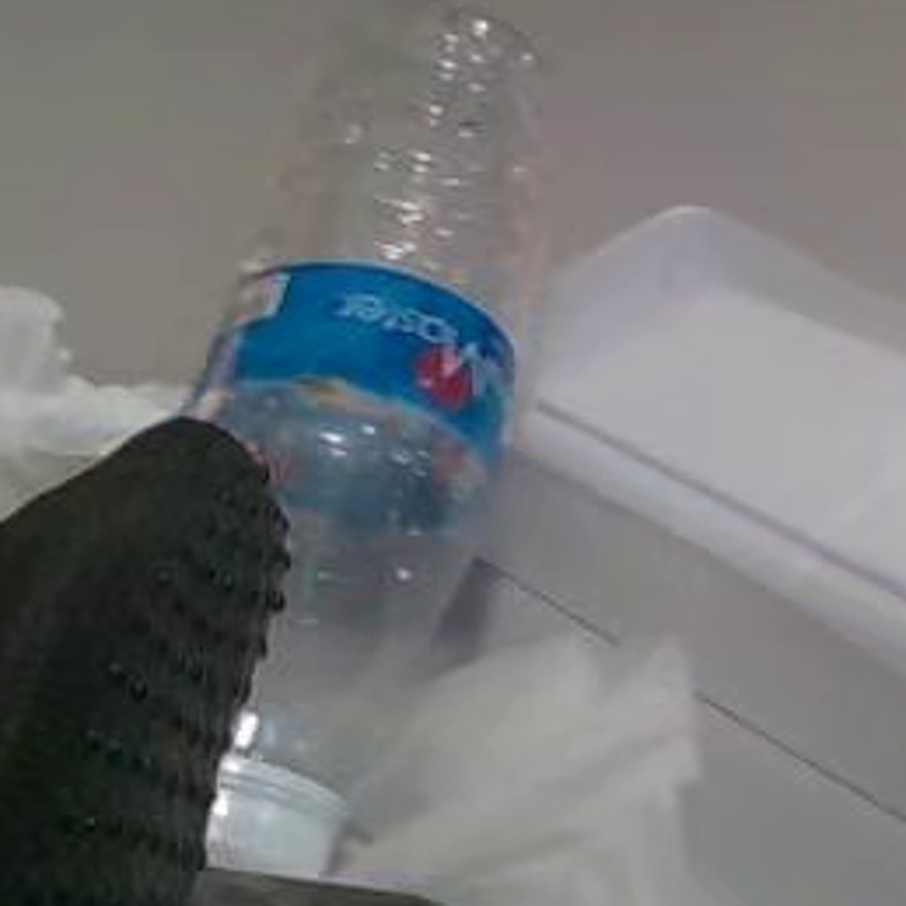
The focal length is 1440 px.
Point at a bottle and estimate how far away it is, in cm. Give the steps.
Location: (369, 348)
Endpoints: (205, 378), (496, 451)
Size in pixels = √((496 - 205)² + (451 - 378)²) = 300 px
True size ≈ 5.0 cm
Depth = focal length × true size / size in pixels = 1440 × 5.0 / 300 = 24.0 cm
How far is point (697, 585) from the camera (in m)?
0.25
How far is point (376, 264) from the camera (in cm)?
24.1
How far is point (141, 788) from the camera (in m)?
0.08
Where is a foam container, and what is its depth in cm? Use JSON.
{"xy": [827, 480], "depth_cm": 25.5}
